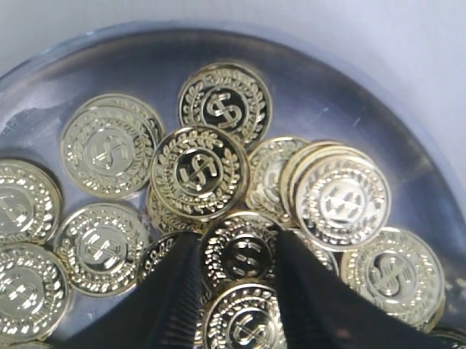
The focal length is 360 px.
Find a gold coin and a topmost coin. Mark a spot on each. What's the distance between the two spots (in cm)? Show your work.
Gold coin: at (199, 174), depth ~ 12.4 cm
Topmost coin: at (223, 96), depth ~ 12.7 cm
Difference in the image plane ~ 2.9 cm
Depth difference = 12.7 - 12.4 = 0.3 cm
Straight-line distance = sqrt(difference in the image plane**2 + depth difference**2) = sqrt(2.9**2 + 0.3**2) = 2.9 cm
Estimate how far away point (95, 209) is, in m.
0.13
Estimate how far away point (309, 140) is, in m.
0.13
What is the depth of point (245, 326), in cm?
11.9
